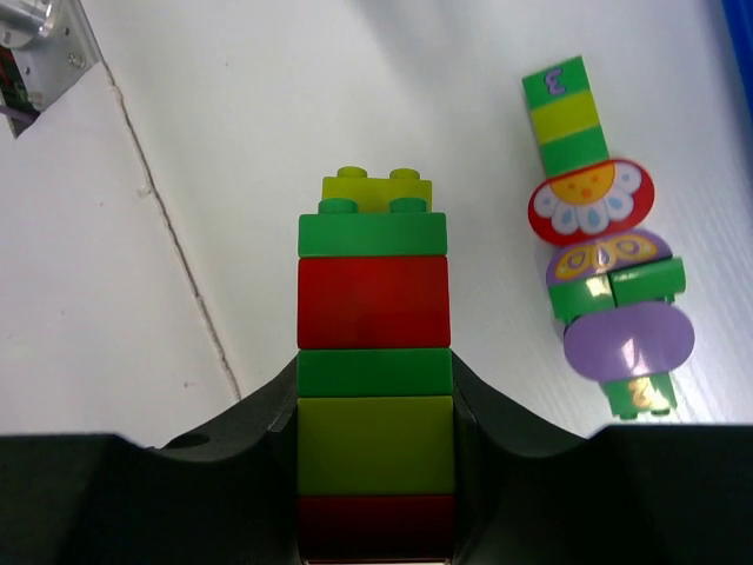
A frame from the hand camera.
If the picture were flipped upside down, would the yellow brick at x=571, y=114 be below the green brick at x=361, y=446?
yes
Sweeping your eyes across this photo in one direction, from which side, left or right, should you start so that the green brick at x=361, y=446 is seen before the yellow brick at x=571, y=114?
left
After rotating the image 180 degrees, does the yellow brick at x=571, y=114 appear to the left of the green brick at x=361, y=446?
yes
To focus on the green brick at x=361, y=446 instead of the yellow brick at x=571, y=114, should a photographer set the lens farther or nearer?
nearer
